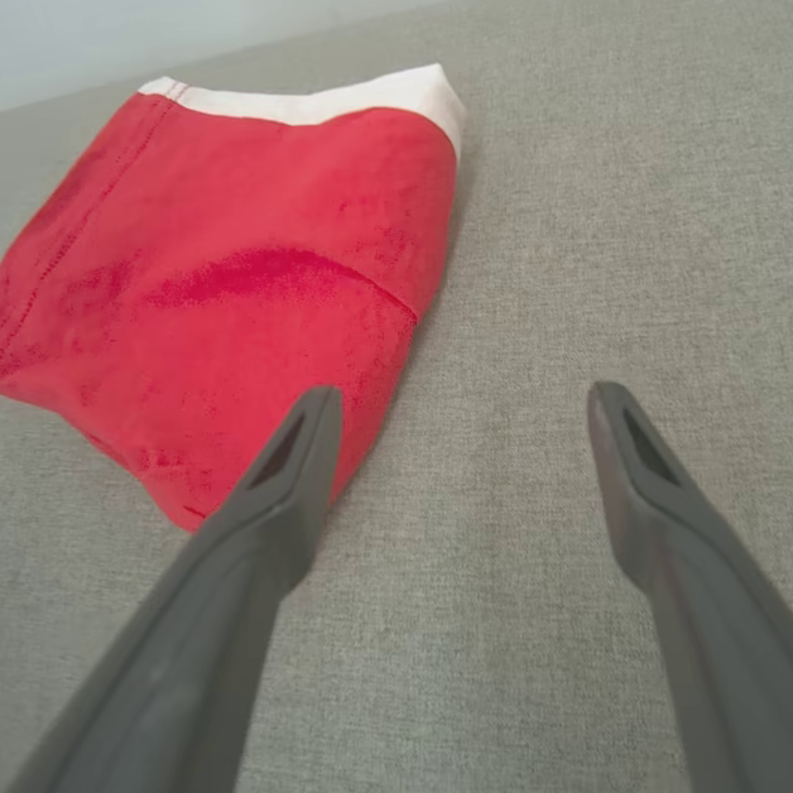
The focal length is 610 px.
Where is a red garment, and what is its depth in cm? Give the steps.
Position in the image: (217, 277)
Endpoints: (113, 457), (377, 79)
Apparent size = sqrt((377 - 113)**2 + (457 - 79)**2) = 461 px
Physical size ~ 16.5 cm
Depth = focal length * physical size / apparent size = 610 * 16.5 / 461 = 21.8 cm
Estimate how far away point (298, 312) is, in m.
0.21
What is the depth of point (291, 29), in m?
0.55
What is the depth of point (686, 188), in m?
0.23
